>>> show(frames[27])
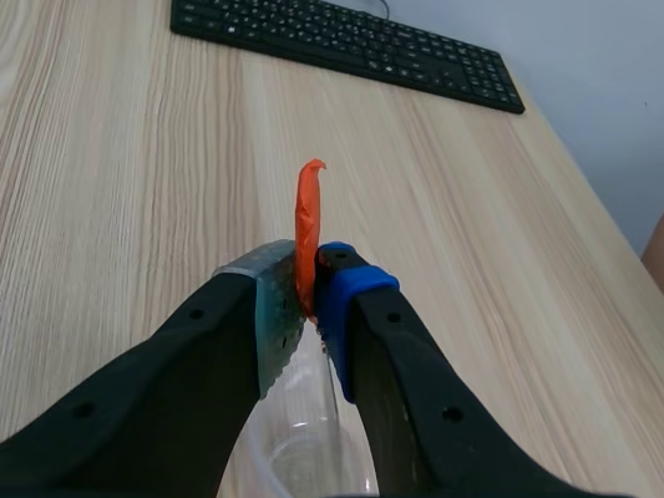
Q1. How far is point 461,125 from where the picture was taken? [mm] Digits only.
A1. 527

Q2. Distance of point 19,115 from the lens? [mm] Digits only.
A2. 337

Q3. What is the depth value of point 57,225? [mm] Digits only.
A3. 294

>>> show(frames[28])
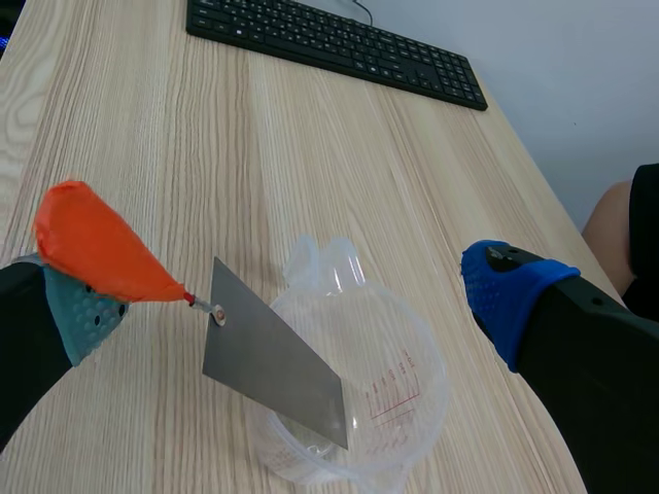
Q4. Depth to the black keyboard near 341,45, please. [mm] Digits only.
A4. 506

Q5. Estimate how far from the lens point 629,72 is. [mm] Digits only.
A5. 559

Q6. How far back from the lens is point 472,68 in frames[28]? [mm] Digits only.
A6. 662

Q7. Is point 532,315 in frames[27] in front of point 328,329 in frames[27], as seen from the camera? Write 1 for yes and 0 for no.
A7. 0

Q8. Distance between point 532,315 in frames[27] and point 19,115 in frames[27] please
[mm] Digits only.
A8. 400

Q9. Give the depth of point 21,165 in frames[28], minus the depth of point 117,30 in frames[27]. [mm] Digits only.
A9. -159

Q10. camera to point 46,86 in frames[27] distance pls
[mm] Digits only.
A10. 360

